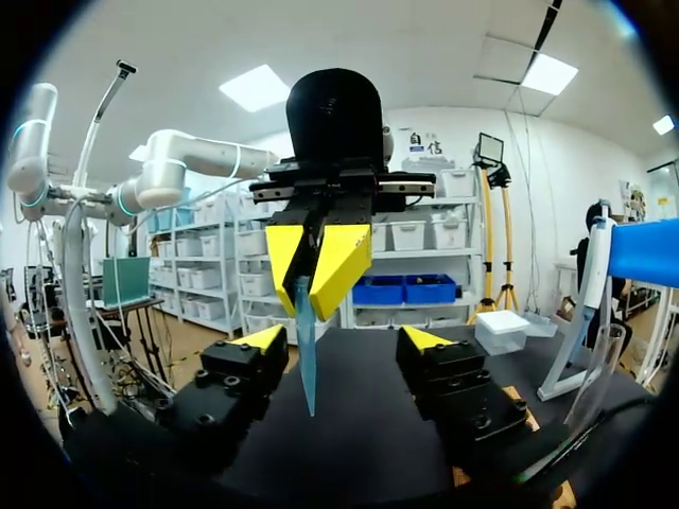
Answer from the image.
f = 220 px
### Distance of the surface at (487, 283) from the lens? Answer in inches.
57.0 in

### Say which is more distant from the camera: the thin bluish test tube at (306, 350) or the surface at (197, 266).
the surface at (197, 266)

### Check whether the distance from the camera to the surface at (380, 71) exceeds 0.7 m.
yes

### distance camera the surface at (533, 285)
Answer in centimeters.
180.3 cm

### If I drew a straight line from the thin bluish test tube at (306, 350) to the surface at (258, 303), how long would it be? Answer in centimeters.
268.7 cm

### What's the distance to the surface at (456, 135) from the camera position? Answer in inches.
80.9 in

